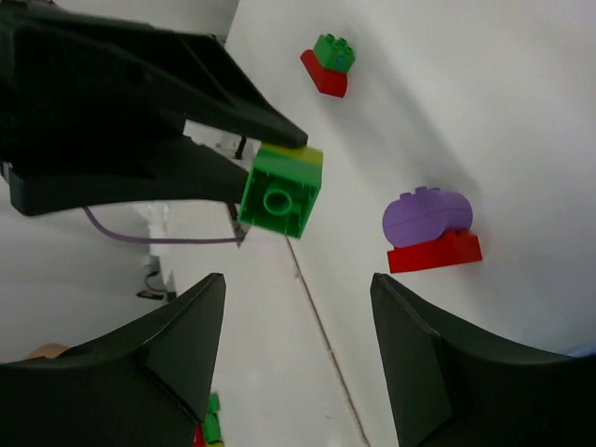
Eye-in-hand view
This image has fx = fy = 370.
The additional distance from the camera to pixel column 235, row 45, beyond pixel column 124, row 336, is 54.5 cm.
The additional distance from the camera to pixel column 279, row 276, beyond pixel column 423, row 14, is 19.1 cm.
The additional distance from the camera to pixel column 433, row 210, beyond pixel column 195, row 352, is 16.0 cm.
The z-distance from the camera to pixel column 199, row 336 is 11.1 cm.
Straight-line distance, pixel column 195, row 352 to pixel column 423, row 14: 32.4 cm.
